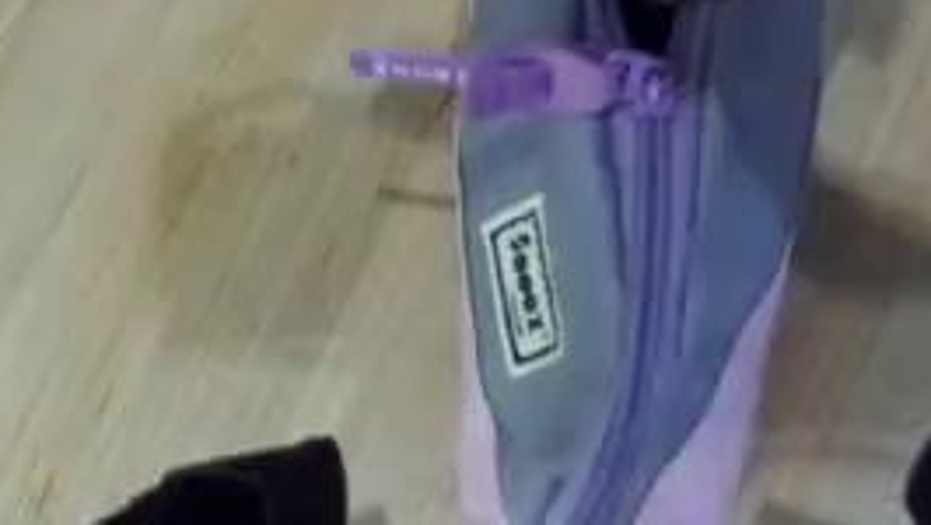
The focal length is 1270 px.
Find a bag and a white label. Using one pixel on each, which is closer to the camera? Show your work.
Bag: at (635, 155), depth ≈ 26.6 cm
White label: at (516, 243), depth ≈ 29.4 cm
Compare the depths: 26.6 < 29.4
Closer: bag
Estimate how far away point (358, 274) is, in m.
0.365
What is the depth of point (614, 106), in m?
0.267
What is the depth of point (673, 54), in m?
0.273
